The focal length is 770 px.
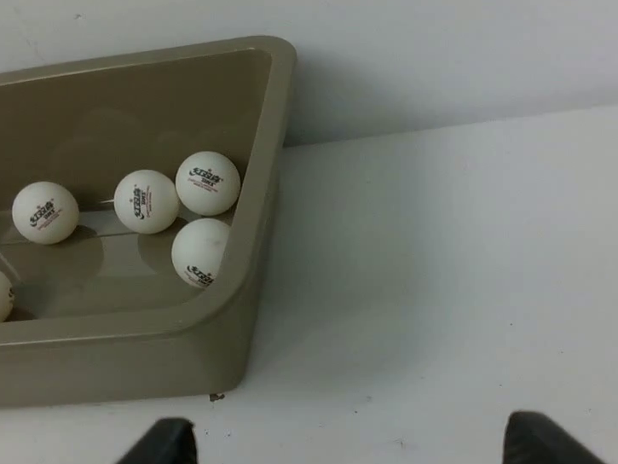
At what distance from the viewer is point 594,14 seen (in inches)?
18.49

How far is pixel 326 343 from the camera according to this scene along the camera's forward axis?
40.7 cm

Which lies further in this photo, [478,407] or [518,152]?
[518,152]

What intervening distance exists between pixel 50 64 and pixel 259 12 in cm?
14.5

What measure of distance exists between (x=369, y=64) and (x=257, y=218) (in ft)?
0.631

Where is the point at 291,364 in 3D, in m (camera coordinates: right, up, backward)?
(-0.009, -0.070, -0.402)

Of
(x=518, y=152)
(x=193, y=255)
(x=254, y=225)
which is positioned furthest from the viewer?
(x=518, y=152)

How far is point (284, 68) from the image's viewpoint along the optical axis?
441mm

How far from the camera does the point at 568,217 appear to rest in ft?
1.429

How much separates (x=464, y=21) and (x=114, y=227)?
26.2 cm

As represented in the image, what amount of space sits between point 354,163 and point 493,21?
4.84 inches

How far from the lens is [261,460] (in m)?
0.363

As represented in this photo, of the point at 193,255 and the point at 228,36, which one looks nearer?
the point at 193,255

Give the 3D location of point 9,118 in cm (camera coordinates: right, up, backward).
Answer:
(-19.8, 7.5, -52.3)

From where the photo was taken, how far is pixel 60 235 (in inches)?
20.04

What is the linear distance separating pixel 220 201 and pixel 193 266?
6.0 centimetres

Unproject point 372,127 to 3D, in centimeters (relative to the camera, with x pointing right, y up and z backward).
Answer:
(4.4, 7.2, -53.7)

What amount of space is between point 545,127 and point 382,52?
11.6 cm

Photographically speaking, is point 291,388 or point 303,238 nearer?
point 291,388

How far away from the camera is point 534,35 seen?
482 mm

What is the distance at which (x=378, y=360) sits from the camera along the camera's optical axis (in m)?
0.392

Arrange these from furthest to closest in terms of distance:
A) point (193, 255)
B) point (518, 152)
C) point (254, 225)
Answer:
1. point (518, 152)
2. point (193, 255)
3. point (254, 225)

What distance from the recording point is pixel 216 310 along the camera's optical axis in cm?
31.3
